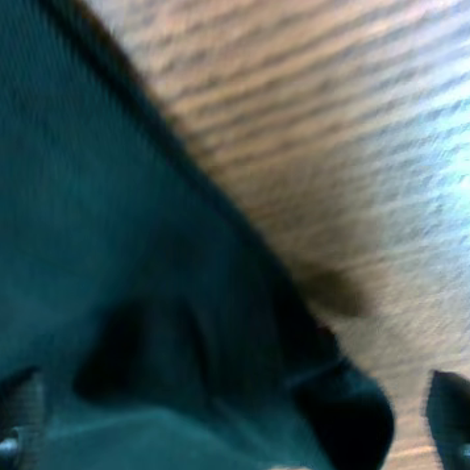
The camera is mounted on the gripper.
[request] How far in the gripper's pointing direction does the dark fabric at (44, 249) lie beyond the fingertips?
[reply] 0.5 inches.
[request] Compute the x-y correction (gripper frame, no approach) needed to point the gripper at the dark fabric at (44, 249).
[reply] 1.8 inches left and 1.1 inches up.
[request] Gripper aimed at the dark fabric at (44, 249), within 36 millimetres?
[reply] No.
